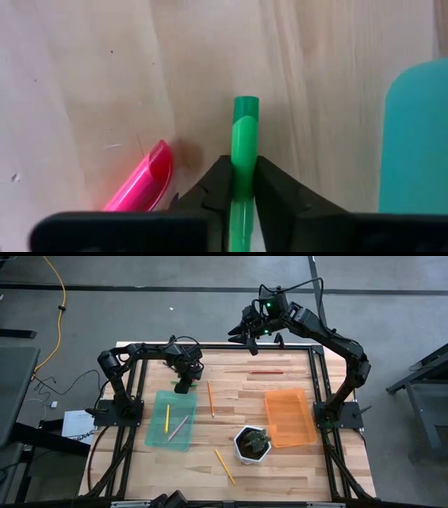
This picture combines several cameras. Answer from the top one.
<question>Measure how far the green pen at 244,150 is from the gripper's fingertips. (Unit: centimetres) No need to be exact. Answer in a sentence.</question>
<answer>Right now, the green pen at 244,150 is 2cm from the gripper tips.</answer>
